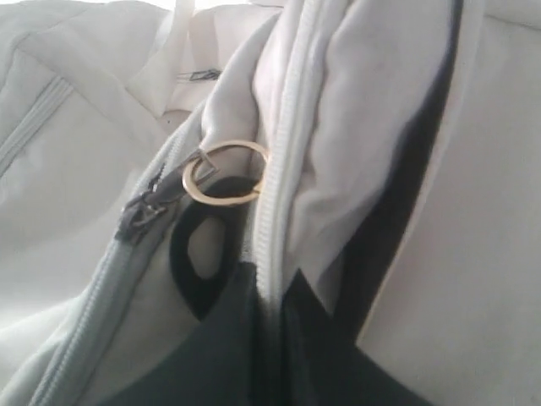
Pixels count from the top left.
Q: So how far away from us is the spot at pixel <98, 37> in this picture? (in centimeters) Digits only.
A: 41.1
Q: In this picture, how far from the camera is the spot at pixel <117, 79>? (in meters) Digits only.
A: 0.422
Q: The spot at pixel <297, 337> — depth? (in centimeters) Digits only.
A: 8.0
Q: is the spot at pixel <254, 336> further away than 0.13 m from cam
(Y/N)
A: N
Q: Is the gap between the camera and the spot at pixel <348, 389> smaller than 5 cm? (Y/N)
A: N
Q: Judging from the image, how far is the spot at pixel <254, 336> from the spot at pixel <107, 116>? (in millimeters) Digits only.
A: 391
